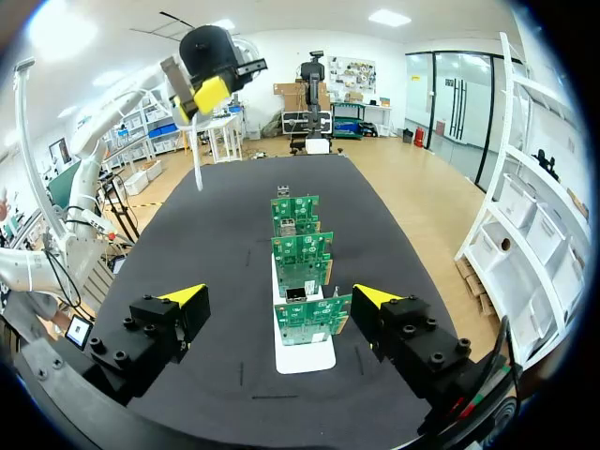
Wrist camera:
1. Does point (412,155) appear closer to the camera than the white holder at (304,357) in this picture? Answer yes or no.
no
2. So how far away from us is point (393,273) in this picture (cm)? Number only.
31.7
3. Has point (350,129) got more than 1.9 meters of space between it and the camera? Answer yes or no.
yes
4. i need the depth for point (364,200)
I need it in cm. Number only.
51.0
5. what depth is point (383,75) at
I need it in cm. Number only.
319.5
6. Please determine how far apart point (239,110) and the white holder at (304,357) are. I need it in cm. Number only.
368.4
